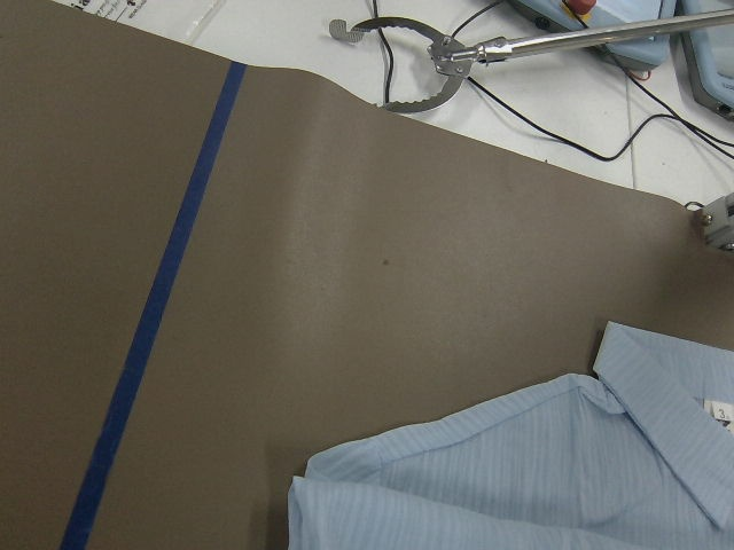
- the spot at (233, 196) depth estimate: 32 centimeters.
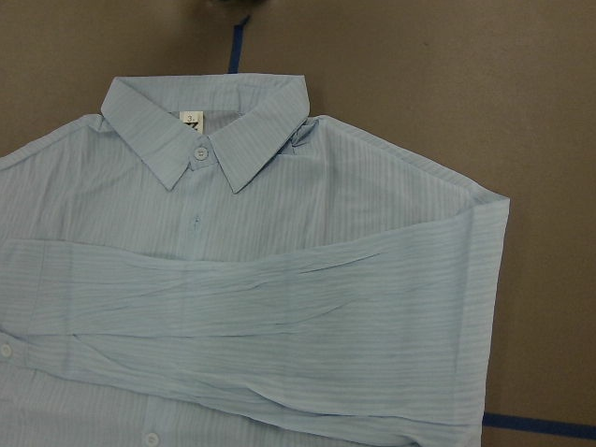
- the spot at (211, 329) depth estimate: 38 centimeters.
